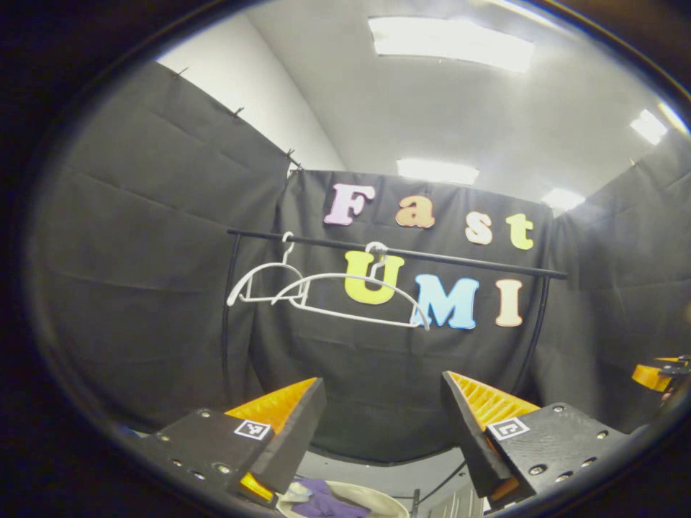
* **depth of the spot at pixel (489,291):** 1118 millimetres
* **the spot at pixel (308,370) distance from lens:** 1169 millimetres
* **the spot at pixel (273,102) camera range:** 1481 millimetres
